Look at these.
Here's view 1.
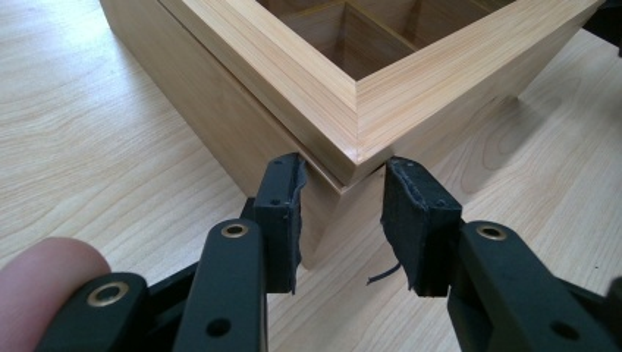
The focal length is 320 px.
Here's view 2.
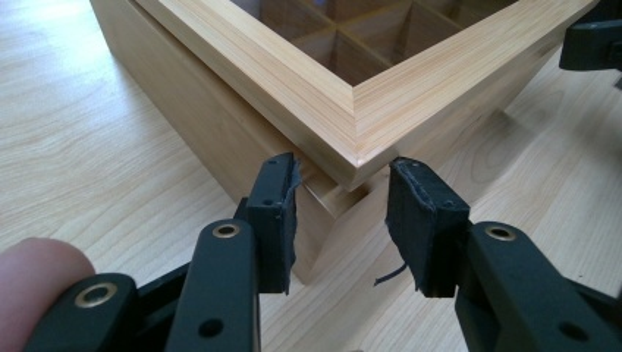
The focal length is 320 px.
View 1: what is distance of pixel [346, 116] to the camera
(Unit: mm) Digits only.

88

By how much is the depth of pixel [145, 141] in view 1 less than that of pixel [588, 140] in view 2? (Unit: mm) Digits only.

87

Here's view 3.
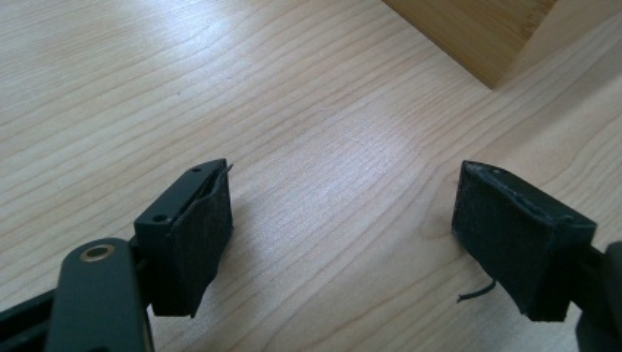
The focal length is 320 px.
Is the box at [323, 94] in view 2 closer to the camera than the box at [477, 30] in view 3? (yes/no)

Yes

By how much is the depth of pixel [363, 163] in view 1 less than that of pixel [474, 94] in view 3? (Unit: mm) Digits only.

47

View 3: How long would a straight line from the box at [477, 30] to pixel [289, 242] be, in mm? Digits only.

107

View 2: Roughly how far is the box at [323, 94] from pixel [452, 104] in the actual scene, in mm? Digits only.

43

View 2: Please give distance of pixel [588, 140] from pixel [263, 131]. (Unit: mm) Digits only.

303

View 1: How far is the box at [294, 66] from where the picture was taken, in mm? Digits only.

97

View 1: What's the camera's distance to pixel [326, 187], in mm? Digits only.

93

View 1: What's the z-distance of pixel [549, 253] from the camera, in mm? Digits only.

185

